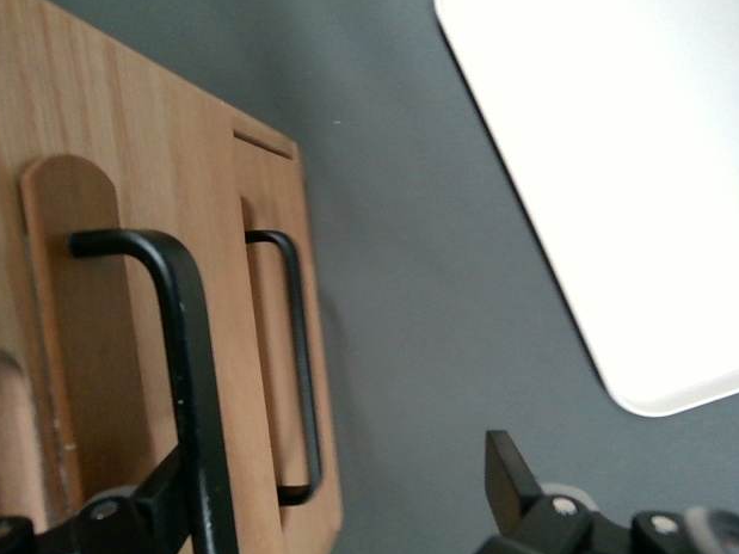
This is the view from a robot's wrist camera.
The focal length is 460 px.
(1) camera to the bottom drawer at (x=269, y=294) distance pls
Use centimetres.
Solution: Roughly 29.1 centimetres.
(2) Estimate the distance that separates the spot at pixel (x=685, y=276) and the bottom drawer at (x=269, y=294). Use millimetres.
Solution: Roughly 305 millimetres.
